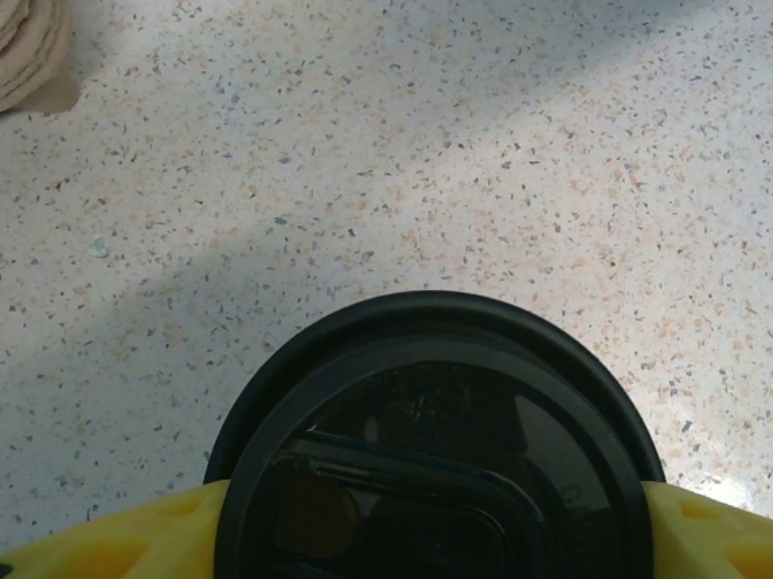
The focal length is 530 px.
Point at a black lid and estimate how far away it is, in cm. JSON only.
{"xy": [434, 489], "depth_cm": 8.2}
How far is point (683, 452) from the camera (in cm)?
20.8
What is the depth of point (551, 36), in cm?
23.2
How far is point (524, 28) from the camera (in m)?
0.232
